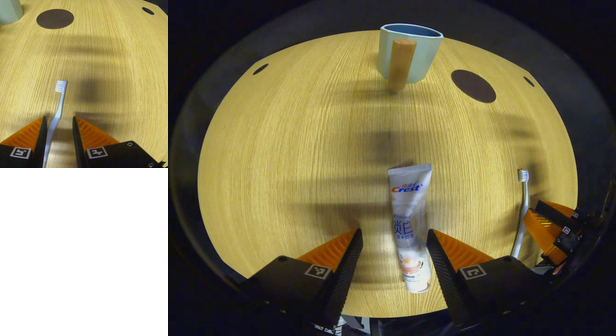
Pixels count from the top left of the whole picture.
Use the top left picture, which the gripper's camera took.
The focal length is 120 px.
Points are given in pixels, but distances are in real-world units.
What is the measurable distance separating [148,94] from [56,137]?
7.03 inches

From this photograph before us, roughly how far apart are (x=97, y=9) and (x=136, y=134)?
0.35 m

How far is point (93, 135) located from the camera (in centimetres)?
10.9

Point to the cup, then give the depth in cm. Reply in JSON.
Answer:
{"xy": [4, 4], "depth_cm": 15.2}

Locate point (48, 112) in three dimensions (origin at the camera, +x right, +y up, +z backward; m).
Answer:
(-0.051, -0.050, -0.162)

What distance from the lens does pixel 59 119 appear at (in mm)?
161

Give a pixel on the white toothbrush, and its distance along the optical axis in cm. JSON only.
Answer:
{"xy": [58, 114], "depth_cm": 16.2}

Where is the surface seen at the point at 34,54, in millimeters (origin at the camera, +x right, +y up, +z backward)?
(-89, 59, -191)

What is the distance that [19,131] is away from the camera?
0.330ft

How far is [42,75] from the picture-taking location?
7.09 inches

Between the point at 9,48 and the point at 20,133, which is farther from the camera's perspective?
the point at 9,48

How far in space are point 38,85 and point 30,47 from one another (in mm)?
91

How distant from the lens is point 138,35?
0.809 feet

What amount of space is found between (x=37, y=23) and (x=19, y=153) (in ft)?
0.91

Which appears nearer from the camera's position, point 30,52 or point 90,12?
point 30,52

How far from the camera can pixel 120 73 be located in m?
0.20

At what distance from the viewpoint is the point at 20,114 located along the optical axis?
153mm

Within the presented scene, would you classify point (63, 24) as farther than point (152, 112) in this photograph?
Yes

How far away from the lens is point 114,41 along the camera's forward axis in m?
0.23
